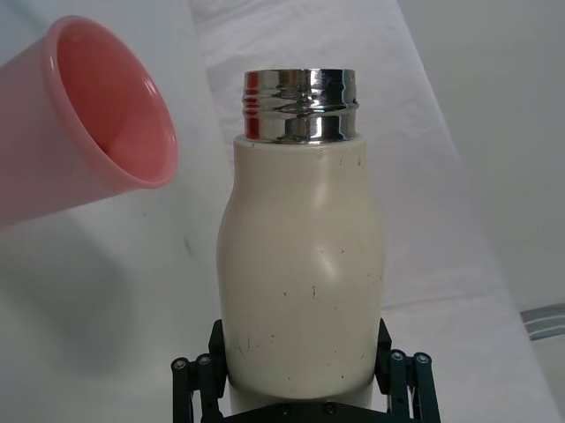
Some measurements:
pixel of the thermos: (300, 274)
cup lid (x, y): Cup lid not visible
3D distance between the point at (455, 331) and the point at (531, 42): 57.3cm
